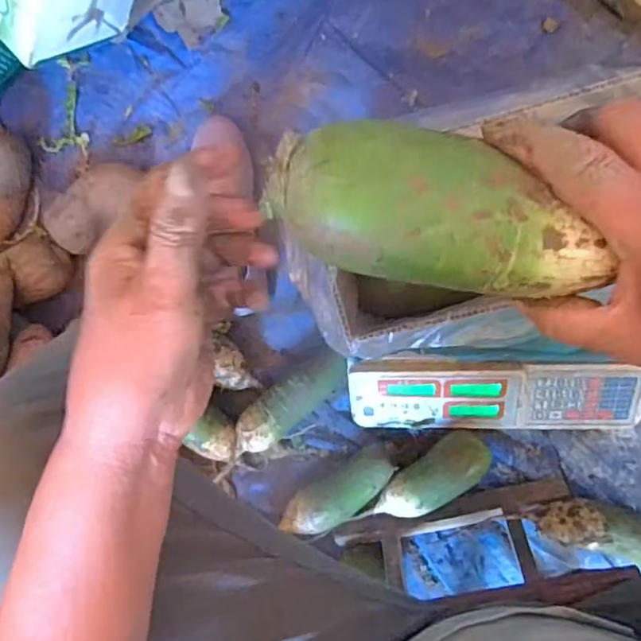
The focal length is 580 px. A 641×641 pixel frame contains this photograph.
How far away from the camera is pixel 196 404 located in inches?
10.19

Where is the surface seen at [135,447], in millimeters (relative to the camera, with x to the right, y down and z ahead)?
(-74, 51, 232)

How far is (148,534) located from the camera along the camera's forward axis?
255 millimetres

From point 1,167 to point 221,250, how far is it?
1.833ft

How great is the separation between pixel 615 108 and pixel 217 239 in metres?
0.182

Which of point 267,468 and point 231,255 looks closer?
point 231,255

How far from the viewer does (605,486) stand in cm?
67.3

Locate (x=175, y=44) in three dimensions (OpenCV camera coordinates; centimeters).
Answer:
(-18.3, -34.8, 72.7)

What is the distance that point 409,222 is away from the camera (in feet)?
0.726

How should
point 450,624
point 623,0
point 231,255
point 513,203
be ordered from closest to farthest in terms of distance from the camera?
point 513,203
point 231,255
point 450,624
point 623,0

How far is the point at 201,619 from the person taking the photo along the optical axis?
0.347 meters

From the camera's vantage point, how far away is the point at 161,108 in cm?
73.6

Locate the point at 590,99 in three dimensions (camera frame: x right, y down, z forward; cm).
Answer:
(17.0, -14.0, 36.5)

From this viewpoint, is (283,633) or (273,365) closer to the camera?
(283,633)

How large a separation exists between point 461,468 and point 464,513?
6.4cm

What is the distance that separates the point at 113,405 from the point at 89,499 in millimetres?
41

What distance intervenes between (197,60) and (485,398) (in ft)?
1.779

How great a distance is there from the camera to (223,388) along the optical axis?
0.687 meters

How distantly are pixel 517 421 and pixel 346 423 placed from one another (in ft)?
0.658

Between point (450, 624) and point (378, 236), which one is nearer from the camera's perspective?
point (378, 236)

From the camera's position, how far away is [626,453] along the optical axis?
67.5 centimetres

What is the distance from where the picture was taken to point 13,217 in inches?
28.61

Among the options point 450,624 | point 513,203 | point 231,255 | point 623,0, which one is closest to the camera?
point 513,203
